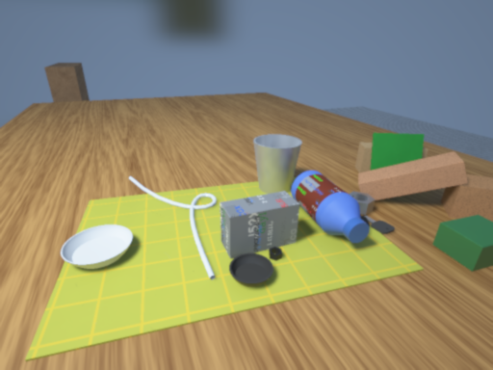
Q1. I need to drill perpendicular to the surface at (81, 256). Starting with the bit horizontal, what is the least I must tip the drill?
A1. around 90°

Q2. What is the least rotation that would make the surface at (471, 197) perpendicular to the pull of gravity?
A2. around 90°

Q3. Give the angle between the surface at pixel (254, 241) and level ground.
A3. around 90°

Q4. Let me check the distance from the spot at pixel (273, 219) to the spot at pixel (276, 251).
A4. around 4.4 cm

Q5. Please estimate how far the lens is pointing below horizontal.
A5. around 25°

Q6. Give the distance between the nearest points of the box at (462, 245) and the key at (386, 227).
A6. around 4.9 cm

